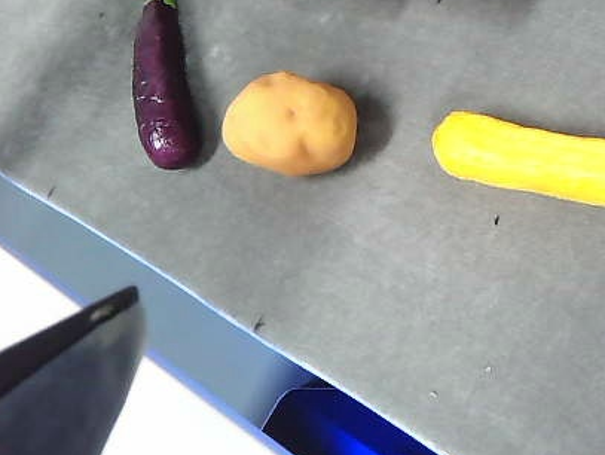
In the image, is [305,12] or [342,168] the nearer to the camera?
[342,168]

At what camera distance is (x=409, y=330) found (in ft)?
1.28

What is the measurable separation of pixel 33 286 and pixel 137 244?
0.289 ft

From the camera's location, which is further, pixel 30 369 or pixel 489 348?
pixel 489 348

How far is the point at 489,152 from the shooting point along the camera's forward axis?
359mm

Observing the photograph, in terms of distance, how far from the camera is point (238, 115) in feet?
1.38

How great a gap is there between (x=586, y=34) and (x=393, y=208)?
16.0cm

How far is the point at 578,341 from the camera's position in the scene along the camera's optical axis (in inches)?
13.66

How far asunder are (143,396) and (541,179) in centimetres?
28.4

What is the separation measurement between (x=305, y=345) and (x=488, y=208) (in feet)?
0.45

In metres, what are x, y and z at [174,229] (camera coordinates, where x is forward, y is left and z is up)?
(0.483, 0.088, -0.001)

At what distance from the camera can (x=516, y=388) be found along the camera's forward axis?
355mm

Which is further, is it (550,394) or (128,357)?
(550,394)

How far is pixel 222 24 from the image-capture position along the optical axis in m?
0.52

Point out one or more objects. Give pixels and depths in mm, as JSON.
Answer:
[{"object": "dark purple vegetable", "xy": [165, 86], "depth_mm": 481}, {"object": "long yellow bumpy vegetable", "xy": [555, 159], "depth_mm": 342}, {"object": "tan-orange potato", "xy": [289, 122], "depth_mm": 401}]

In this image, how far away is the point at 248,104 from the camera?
41.6 cm

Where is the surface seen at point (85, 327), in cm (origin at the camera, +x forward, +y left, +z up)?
(11.3, 3.4, -1.6)

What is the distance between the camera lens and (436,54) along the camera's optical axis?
1.414 feet
